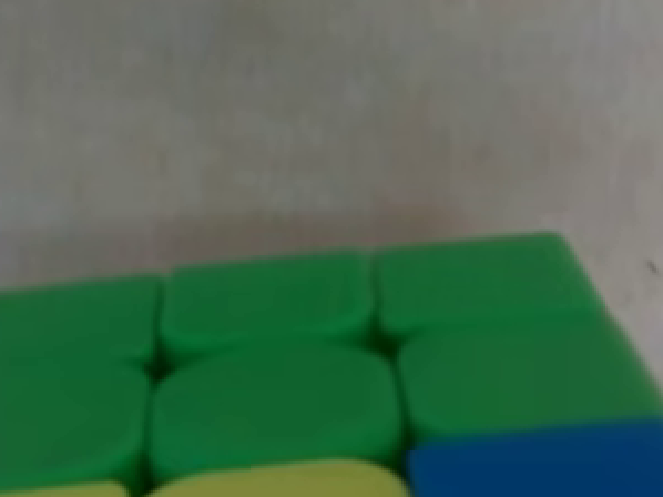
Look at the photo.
| distance from the cube seen at (273,475) to the point at (72,21) | 7.2cm |
| distance from the point at (477,234) to the point at (442,187) | 0.6cm |
| distance from the point at (602,429) to the point at (158,475) | 3.0cm |
